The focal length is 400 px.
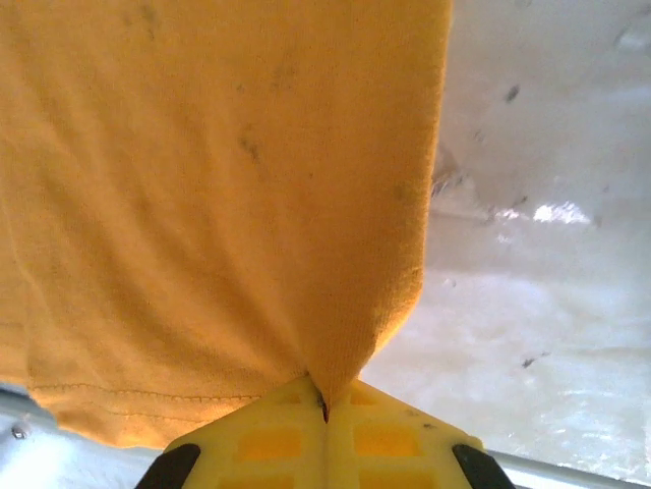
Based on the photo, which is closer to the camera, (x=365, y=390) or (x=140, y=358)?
(x=365, y=390)

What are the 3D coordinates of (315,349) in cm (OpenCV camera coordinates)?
(-0.2, 2.5, 10.1)

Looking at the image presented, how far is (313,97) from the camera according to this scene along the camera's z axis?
3.69 inches

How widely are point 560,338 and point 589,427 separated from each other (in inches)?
1.60

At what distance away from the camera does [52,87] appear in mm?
112

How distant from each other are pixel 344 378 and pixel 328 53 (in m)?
0.07

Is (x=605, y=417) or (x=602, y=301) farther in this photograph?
(x=605, y=417)

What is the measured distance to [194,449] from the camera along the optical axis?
0.06 metres

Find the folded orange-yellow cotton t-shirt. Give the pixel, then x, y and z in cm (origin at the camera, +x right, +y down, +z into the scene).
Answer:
[203, 183], at (-3.4, -1.8, 11.1)

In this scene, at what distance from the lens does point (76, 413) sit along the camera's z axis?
165 mm

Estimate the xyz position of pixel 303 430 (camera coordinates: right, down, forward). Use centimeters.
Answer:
(-0.4, 3.1, 6.8)

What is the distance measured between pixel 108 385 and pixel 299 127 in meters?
0.13

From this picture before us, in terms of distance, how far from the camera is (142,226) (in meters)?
0.12

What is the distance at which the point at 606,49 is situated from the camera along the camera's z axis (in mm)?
80

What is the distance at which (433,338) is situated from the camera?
5.17 inches

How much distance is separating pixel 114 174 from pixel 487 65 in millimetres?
106

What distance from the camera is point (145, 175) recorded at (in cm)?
11.7

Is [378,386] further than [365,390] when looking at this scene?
Yes
